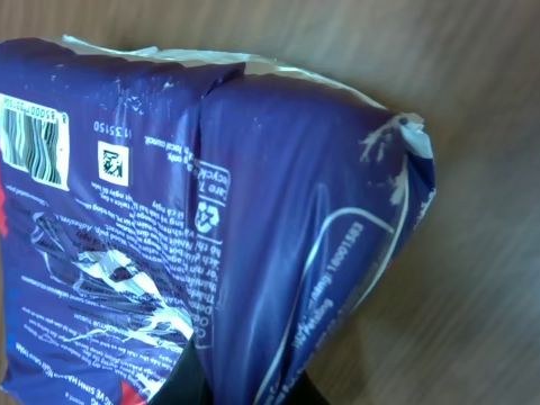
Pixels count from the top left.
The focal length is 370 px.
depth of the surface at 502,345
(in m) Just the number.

0.114

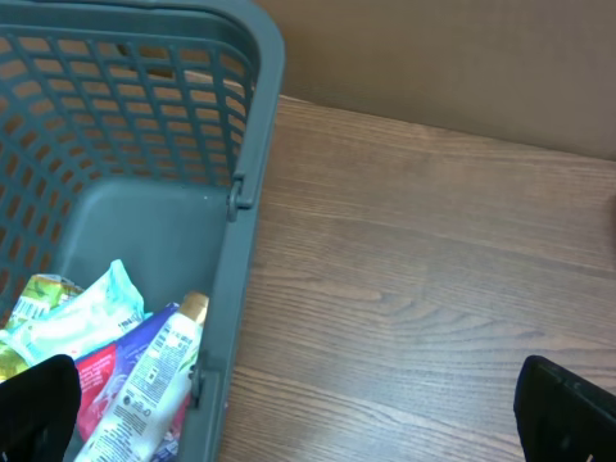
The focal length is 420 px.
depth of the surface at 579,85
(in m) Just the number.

0.494

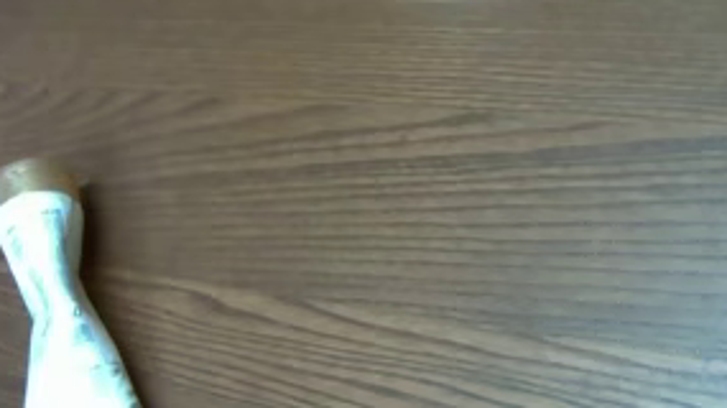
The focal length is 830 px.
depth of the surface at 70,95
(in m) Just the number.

0.621

